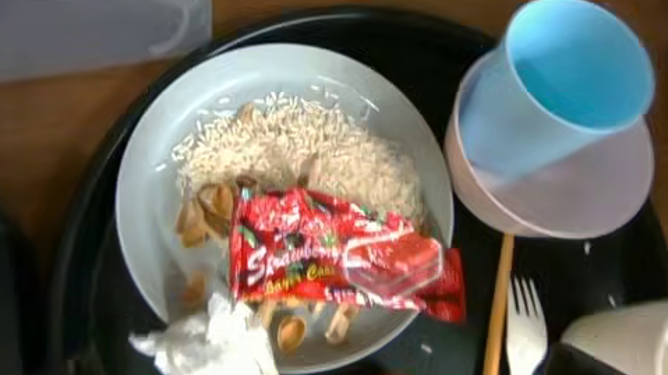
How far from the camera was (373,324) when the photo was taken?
0.249 metres

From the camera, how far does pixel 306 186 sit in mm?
244

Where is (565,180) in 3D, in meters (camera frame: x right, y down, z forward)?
(0.152, -0.004, 0.300)

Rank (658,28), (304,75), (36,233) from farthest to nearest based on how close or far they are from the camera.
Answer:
(658,28) → (304,75) → (36,233)

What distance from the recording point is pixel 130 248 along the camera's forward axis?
0.228 metres

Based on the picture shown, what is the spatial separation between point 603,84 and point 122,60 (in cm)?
27.1

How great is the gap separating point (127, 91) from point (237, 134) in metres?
0.076

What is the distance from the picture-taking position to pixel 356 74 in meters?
0.284

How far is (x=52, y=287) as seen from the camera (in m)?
0.215

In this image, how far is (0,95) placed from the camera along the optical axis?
26.1cm

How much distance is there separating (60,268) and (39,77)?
12.3 centimetres

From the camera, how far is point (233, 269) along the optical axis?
8.41 inches

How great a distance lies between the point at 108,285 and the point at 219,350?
0.079m

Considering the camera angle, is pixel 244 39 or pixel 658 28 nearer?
pixel 244 39

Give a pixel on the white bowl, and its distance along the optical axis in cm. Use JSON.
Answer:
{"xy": [159, 154], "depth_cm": 25.7}

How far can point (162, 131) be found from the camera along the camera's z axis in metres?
0.257

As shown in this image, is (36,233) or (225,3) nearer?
(36,233)

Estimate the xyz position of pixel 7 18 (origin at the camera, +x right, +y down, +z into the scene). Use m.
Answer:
(-0.151, -0.078, 0.209)

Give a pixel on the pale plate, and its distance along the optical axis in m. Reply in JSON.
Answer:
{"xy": [578, 202], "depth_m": 0.283}
